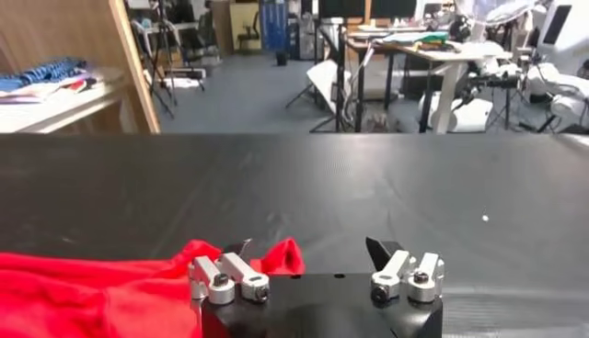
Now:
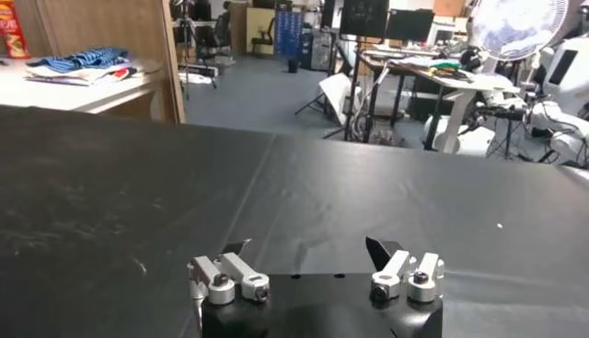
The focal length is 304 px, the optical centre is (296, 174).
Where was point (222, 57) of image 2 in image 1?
[209, 58]
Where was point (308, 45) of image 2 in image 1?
[295, 35]
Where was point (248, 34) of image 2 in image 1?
[233, 31]
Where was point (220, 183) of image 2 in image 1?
[154, 200]
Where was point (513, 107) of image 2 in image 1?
[506, 74]
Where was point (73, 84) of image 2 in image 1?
[22, 102]
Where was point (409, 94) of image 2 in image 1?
[402, 73]
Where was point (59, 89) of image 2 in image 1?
[7, 110]
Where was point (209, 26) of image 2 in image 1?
[193, 27]
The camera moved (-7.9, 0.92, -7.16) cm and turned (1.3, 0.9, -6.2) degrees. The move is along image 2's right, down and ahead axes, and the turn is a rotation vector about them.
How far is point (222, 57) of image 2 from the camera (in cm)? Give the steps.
Same point in image 1: (209, 58)
Lens distortion: small
With the camera's turn undone = (209, 58) rotated by (-1.3, -0.9, 6.2) degrees = (217, 56)
Shift in x = 217 - 222 = -5 px, too small to triangulate
Depth ~ 574.8 cm
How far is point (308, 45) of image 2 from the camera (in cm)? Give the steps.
Same point in image 1: (295, 35)
Lens distortion: small
With the camera's turn undone = (295, 35) rotated by (-1.3, -0.9, 6.2) degrees = (305, 44)
Shift in x = 305 - 308 = -3 px, too small to triangulate
Depth ~ 607.1 cm
